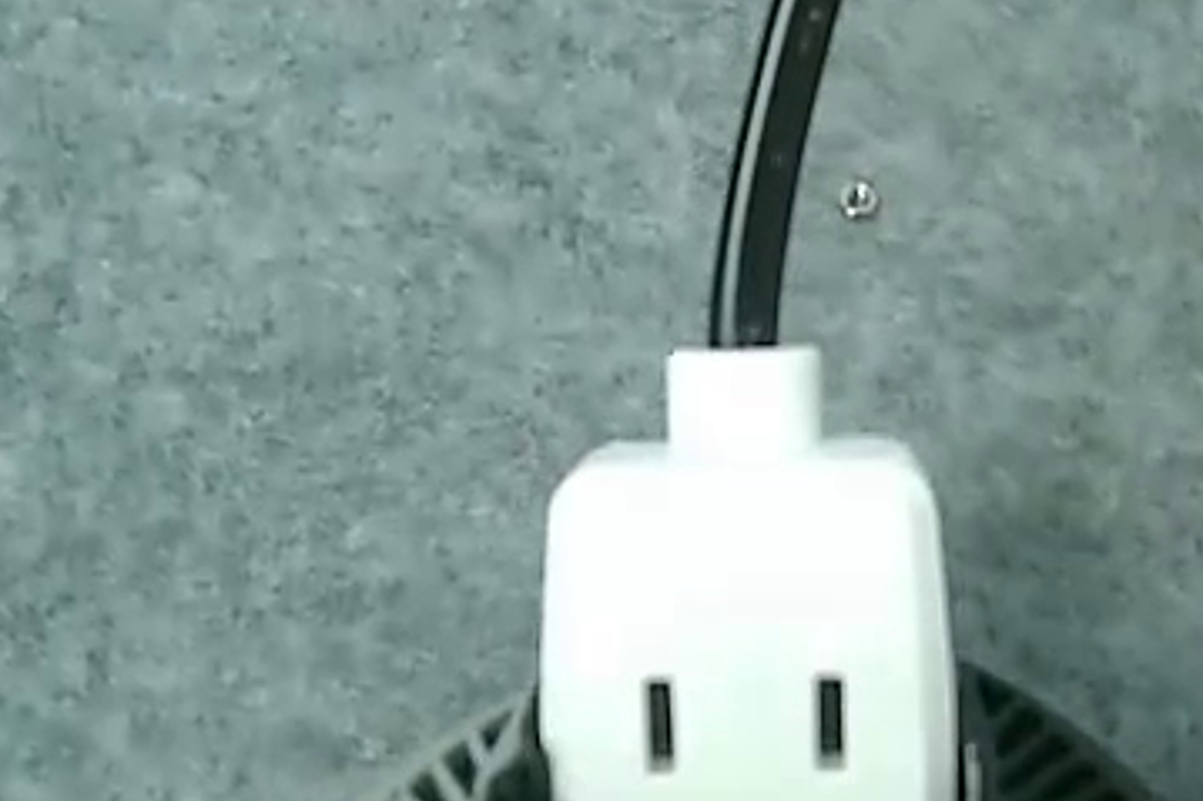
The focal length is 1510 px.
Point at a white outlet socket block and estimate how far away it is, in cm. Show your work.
Position in the image: (738, 635)
Endpoints: (541, 733), (956, 733)
Apparent size = 956 - 541 = 415 px
Actual size ≈ 3.0 cm
Distance = focal length * actual size / apparent size = 1510 * 3.0 / 415 = 10.9 cm
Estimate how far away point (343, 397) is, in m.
0.199
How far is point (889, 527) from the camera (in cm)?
10.9
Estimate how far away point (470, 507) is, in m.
0.195
